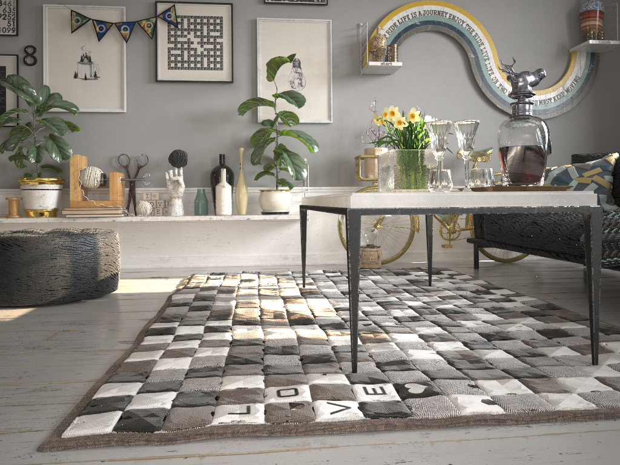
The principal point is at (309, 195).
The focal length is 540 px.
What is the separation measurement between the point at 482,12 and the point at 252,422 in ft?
13.3

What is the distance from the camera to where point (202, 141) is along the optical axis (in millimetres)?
4074

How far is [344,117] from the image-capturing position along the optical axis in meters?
4.19

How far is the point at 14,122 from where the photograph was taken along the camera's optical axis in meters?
3.62

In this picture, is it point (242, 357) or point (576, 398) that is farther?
point (242, 357)

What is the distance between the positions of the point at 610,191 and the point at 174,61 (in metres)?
3.07

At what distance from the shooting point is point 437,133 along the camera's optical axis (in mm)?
1677

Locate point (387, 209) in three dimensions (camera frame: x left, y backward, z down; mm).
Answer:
(-208, -1446, 36)

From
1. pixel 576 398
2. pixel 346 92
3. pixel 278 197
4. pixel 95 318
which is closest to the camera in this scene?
pixel 576 398

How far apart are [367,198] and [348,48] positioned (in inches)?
118

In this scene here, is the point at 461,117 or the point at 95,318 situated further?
the point at 461,117

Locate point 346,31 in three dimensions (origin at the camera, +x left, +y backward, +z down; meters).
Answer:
(-0.29, -4.20, -1.29)

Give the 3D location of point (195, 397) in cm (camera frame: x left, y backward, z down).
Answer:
(27, -126, 47)

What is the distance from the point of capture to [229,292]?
274cm

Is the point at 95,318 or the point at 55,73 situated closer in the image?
the point at 95,318

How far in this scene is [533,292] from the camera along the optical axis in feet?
9.14

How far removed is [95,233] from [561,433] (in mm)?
2261

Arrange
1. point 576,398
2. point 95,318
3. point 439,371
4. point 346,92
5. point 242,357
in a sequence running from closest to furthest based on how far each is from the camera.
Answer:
1. point 576,398
2. point 439,371
3. point 242,357
4. point 95,318
5. point 346,92

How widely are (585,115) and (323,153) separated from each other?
86.5 inches

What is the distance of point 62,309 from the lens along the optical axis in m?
2.45

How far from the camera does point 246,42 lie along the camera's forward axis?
13.5ft

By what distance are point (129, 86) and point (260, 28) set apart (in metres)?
1.08

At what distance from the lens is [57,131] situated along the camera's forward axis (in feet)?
11.6
